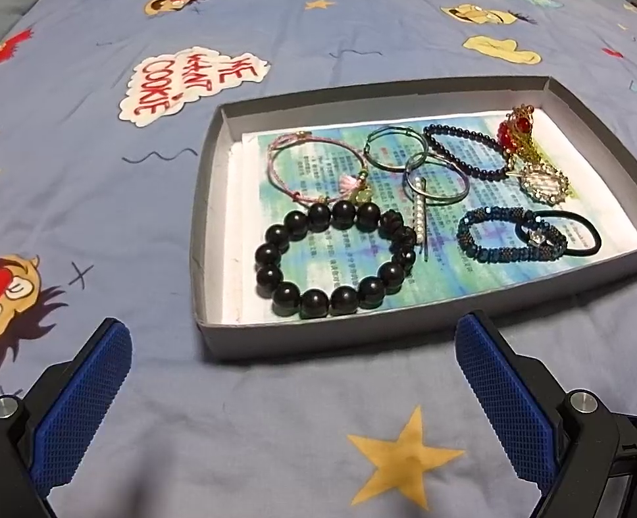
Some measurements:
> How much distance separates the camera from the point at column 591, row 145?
approximately 26.2 cm
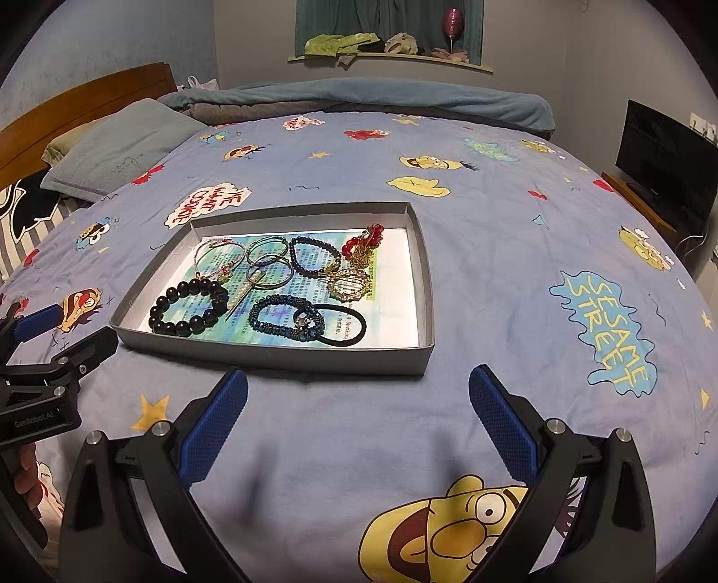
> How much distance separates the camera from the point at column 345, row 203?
approximately 29.9 cm
